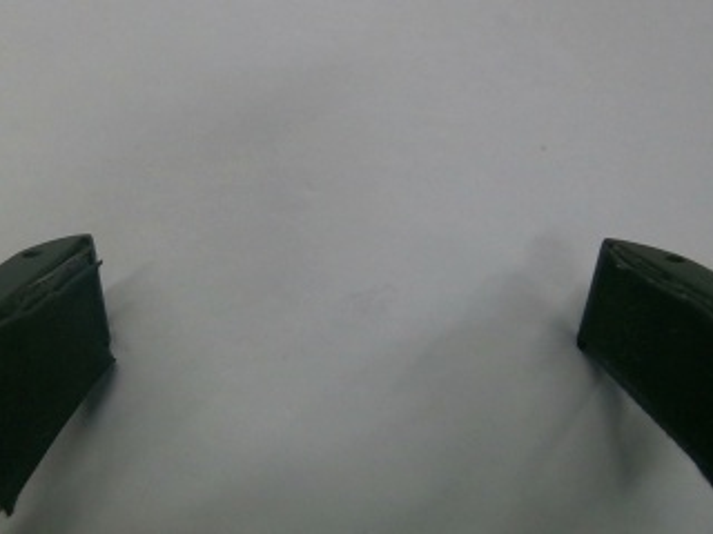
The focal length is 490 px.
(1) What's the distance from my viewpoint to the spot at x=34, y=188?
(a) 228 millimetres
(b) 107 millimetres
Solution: (b) 107 millimetres
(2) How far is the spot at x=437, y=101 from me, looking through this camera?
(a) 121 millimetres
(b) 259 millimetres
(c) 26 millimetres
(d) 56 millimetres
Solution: (a) 121 millimetres
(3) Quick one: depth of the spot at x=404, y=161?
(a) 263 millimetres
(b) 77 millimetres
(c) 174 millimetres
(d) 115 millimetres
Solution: (d) 115 millimetres
